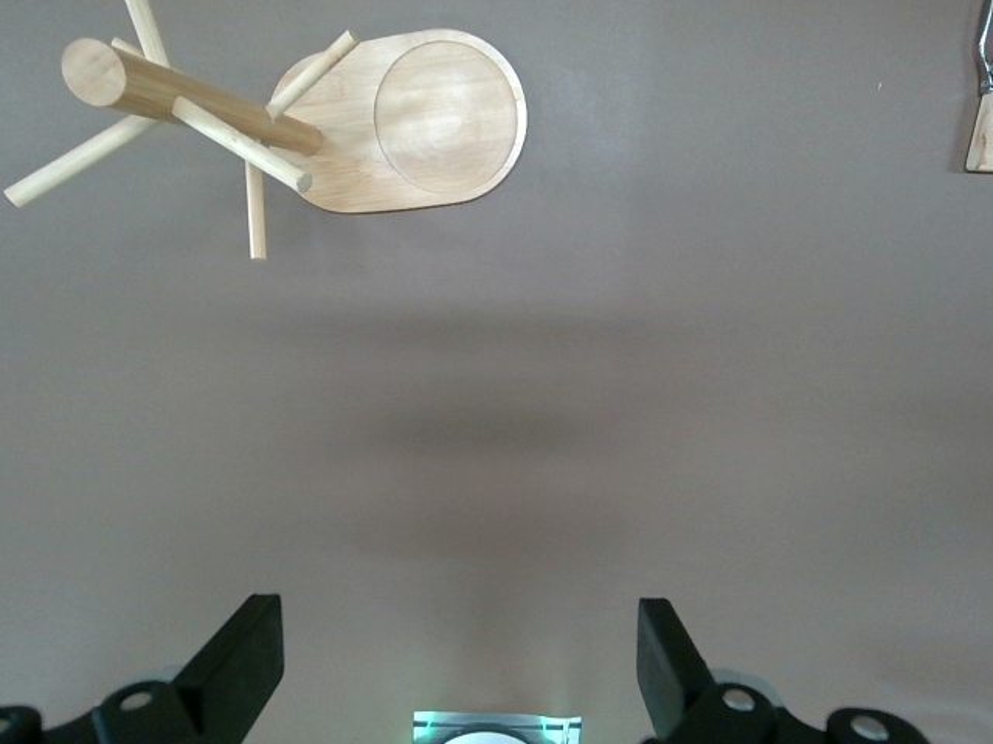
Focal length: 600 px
[request] How far to go forward till I'm level with the thin peg near 188,112? Round it.
[reply] Approx. 13 centimetres.
[request] How far across, left or right, is the thin peg near 188,112 from the jaws? Round it.
[reply] Left by 14 centimetres.
